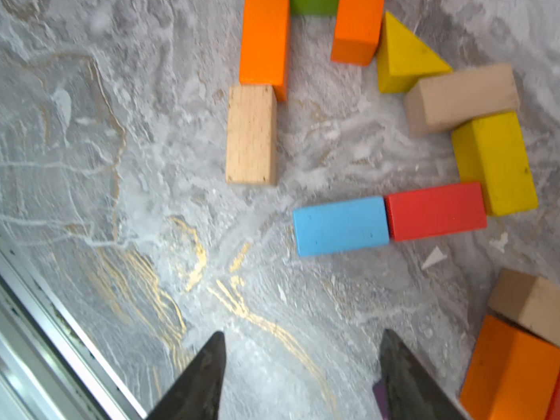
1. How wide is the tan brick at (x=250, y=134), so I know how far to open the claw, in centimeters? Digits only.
3.2
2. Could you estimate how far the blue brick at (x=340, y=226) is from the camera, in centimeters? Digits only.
16.5
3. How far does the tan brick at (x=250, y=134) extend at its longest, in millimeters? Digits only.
60
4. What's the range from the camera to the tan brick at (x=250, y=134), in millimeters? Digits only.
170
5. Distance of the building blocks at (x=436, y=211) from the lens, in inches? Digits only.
6.5
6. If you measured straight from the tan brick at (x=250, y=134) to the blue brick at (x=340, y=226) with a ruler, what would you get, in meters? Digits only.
0.078
